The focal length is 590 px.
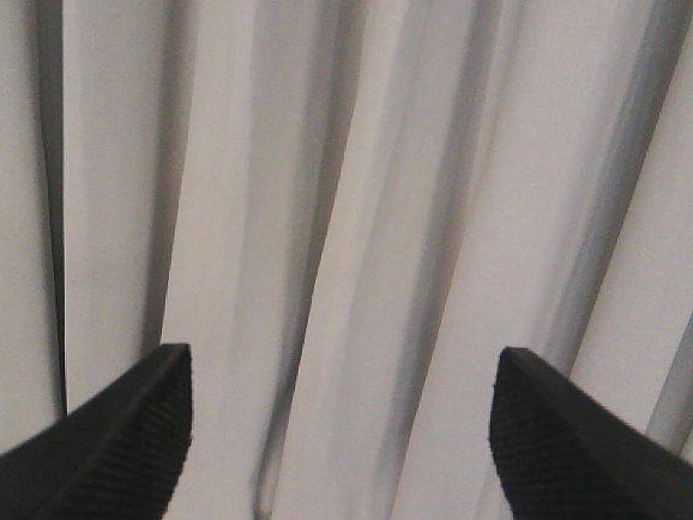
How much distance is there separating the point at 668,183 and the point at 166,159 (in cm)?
40.1

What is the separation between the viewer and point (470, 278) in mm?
491

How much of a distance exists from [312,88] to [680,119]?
27.2cm

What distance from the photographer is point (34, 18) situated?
462 millimetres

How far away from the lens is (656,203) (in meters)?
0.451

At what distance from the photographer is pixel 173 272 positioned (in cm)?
51.6

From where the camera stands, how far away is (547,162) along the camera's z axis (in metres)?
0.447

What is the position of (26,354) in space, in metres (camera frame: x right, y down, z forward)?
(-0.300, 0.088, 0.560)

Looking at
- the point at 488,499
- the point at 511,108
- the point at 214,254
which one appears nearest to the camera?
the point at 511,108

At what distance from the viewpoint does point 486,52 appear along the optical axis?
452 mm

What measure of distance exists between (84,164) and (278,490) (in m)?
0.361

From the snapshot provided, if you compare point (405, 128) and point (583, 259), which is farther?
point (583, 259)

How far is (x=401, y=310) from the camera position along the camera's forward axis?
0.529 meters

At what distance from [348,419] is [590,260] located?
260 mm

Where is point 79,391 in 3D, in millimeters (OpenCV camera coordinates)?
(-251, 123, 561)

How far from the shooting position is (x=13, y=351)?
55.9 cm

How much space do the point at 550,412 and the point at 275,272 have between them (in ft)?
1.427

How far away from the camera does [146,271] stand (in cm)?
53.2

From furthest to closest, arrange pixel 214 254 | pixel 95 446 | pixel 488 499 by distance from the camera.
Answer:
1. pixel 488 499
2. pixel 214 254
3. pixel 95 446

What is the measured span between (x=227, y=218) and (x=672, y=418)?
0.432 metres

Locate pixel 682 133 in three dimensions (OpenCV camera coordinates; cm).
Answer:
(24.2, -9.1, 42.8)

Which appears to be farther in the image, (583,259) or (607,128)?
(583,259)

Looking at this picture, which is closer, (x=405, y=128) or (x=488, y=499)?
(x=405, y=128)
